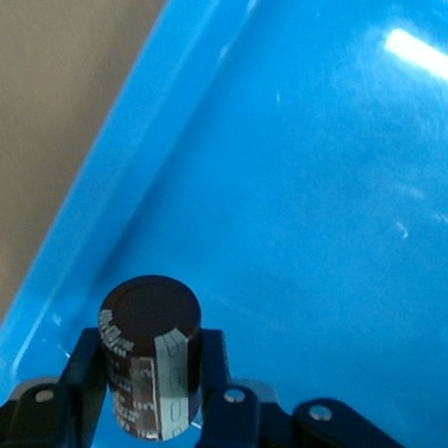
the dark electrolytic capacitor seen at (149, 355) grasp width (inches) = 1.0
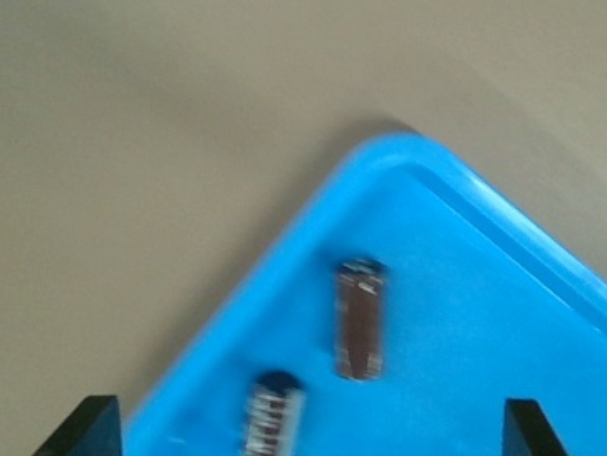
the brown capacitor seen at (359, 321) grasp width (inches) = 1.0
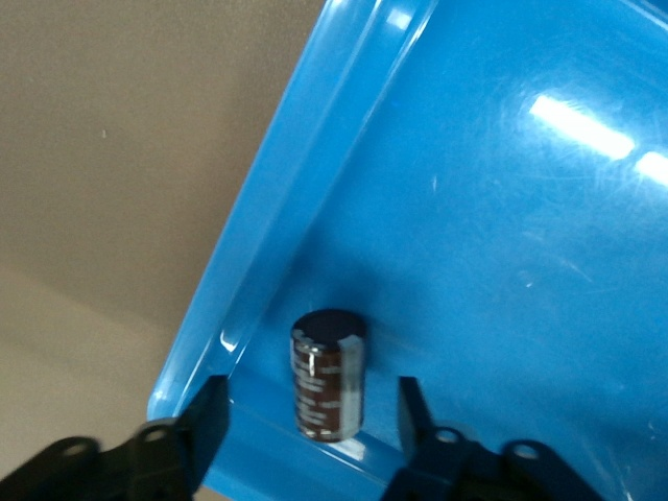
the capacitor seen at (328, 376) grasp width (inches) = 1.0
